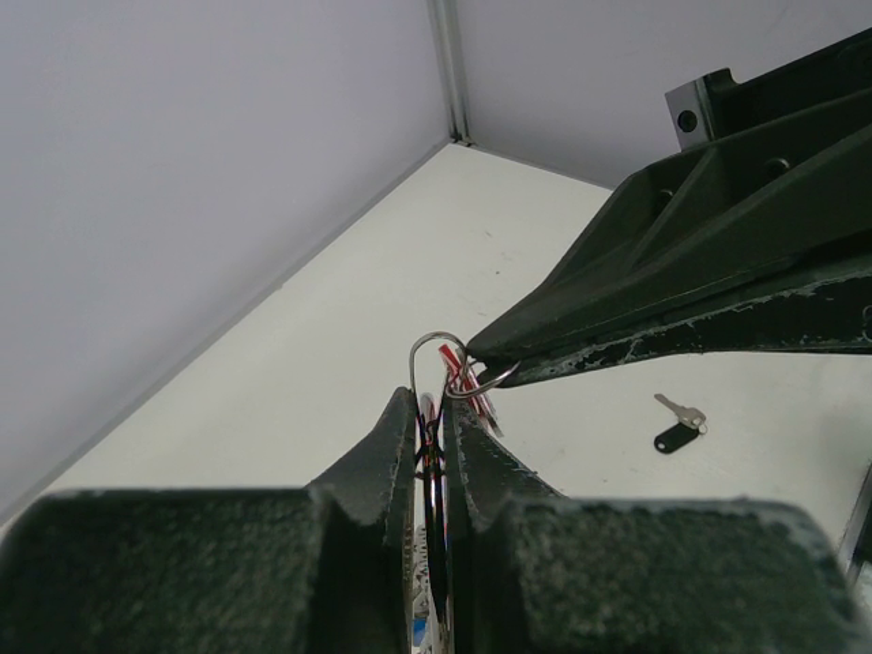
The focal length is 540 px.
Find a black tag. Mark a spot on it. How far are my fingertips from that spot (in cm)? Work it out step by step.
Where the fingertips would meet: pixel (436, 397), depth: about 14.9 cm
Black tag: pixel (676, 436), depth: about 52.9 cm
Ahead = object depth - fingertip depth = 52.9 - 14.9 = 38.0 cm
Right of the fingertips: about 23.8 cm
Down from the fingertips: about 8.6 cm
Straight-line distance = sqrt(ahead^2 + right^2 + down^2) = sqrt(38.0^2 + 23.8^2 + 8.6^2) = 45.7 cm
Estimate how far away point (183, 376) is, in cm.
69.9
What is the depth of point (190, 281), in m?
0.69
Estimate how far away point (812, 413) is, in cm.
52.0
